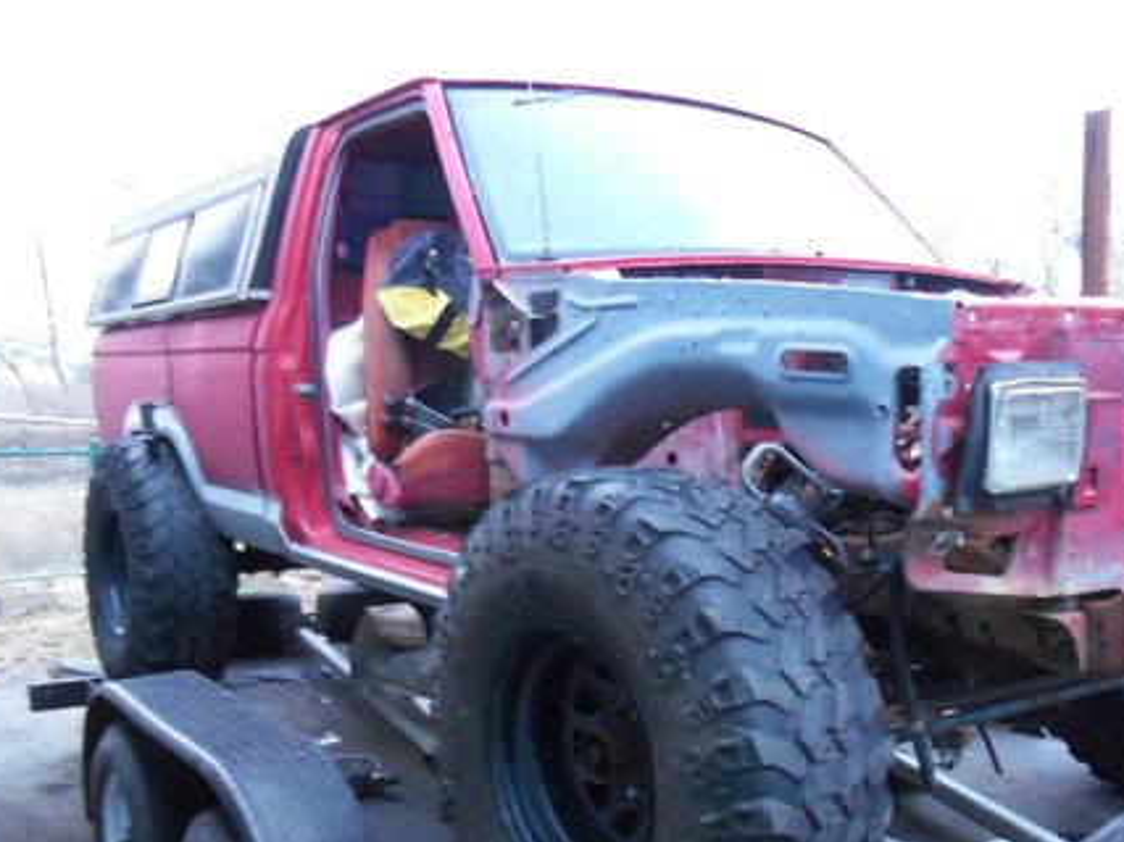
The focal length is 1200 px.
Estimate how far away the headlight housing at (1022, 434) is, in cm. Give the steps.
Edges: (1022, 362), (1022, 504)
Real span ≈ 19.0 cm
Span in the image = 504 − 362 = 142 px
Depth = focal length × real span / span in the image = 1200 × 19.0 / 142 = 160.6 cm
